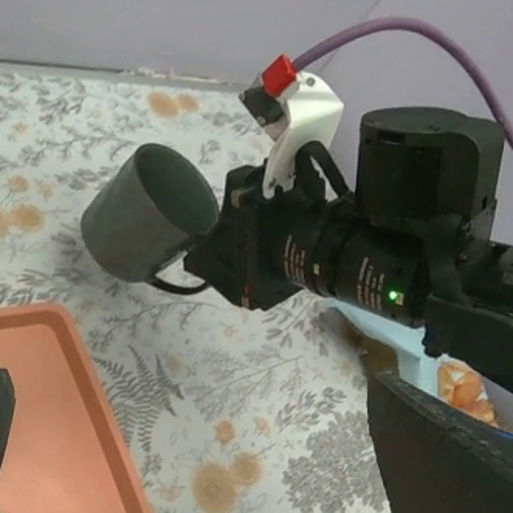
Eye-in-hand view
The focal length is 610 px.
[INFO] distance camera to the dark grey mug at (129, 214) (inches): 18
[INFO] L/R of the dark grey mug at (129, 214) w.r.t. gripper: left
